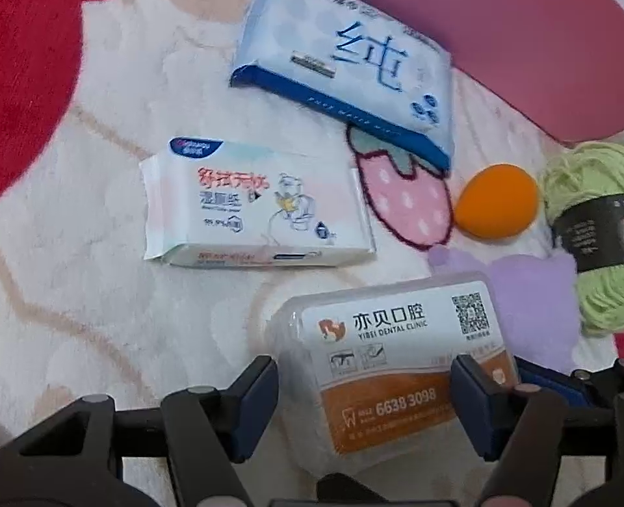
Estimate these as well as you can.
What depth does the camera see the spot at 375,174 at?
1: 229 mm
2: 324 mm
1

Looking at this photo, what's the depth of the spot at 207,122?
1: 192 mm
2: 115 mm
1

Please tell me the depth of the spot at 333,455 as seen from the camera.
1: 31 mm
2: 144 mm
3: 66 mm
2

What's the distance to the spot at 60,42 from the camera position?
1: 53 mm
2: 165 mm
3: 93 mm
2

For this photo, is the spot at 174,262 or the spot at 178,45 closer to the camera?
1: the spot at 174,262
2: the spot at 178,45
1

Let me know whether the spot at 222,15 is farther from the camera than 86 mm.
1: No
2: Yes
2

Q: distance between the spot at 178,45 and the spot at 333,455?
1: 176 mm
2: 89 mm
1

